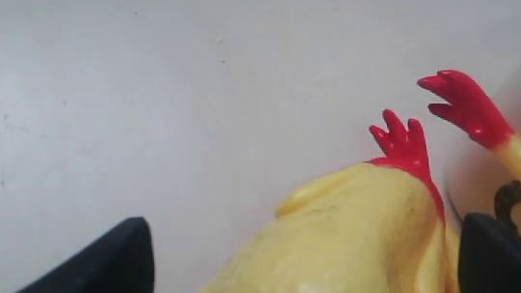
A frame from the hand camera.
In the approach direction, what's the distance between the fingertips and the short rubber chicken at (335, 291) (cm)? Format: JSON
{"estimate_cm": 0.5}
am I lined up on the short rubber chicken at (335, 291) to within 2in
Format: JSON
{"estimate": true}
